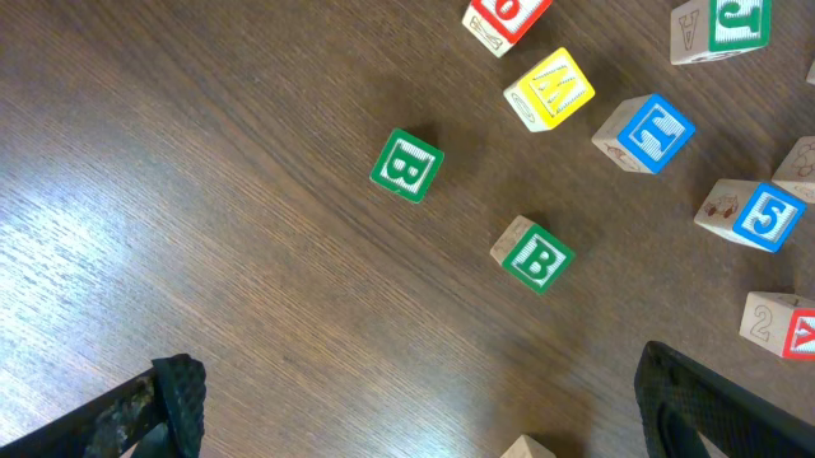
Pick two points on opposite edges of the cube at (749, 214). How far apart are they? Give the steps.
Actual size ~ 3.4 cm
Opposite edges: (735, 242), (765, 184)
Apparent size = sqrt((765 - 735)**2 + (242 - 184)**2) = 65 px
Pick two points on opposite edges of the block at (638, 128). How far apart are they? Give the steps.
Actual size ~ 4.0 cm
Opposite edges: (616, 109), (671, 158)
Apparent size = sqrt((671 - 616)**2 + (158 - 109)**2) = 74 px
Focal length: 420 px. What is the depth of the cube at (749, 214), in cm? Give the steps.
Depth = focal length * actual size / apparent size = 420 * 3.4 / 65 = 22.0 cm
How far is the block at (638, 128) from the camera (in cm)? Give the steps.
Depth = focal length * actual size / apparent size = 420 * 4.0 / 74 = 22.7 cm
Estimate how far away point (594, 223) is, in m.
0.25
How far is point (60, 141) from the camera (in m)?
0.24
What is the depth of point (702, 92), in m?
0.24
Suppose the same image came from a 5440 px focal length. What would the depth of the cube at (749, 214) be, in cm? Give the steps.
Depth = focal length * actual size / apparent size = 5440 * 3.4 / 65 = 284.6 cm
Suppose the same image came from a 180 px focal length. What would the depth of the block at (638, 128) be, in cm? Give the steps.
Depth = focal length * actual size / apparent size = 180 * 4.0 / 74 = 9.7 cm
